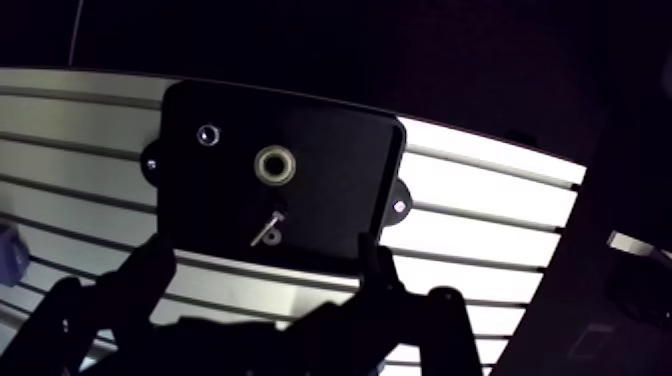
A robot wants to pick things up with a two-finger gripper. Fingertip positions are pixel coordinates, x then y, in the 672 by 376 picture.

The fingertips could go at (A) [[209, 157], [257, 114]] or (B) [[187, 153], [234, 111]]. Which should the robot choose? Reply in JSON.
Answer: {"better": "B", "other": "slips"}

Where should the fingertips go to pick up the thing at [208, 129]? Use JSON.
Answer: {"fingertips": [[195, 116], [225, 150]]}

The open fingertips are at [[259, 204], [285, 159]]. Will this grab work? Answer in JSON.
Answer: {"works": false, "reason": "finger_hits_object"}

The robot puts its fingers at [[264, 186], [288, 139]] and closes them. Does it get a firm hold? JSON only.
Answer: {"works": true}

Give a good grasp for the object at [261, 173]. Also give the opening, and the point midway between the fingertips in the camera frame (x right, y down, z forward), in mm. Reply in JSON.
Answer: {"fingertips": [[244, 154], [306, 172]], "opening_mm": 53, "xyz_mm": [-47, -29, 314]}

